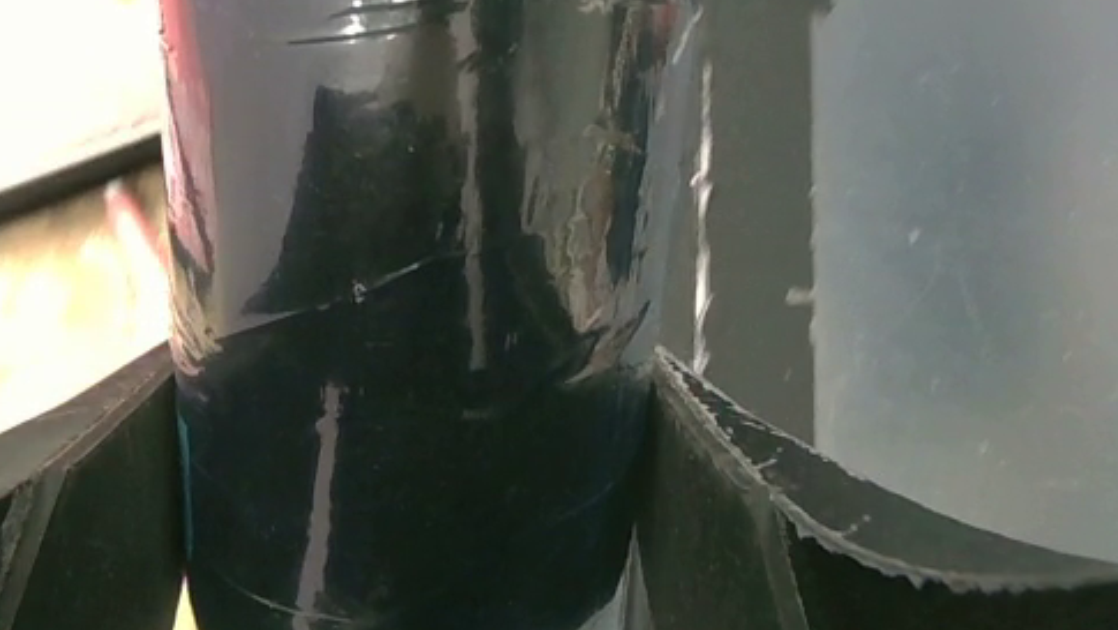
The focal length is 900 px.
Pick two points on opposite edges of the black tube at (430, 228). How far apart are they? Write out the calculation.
True span ≈ 5.6 cm
Opposite edges: (171, 228), (667, 228)
Span in pixels = 667 - 171 = 496 px
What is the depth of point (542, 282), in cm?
9.3
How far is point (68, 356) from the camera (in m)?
0.329
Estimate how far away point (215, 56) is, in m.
0.089
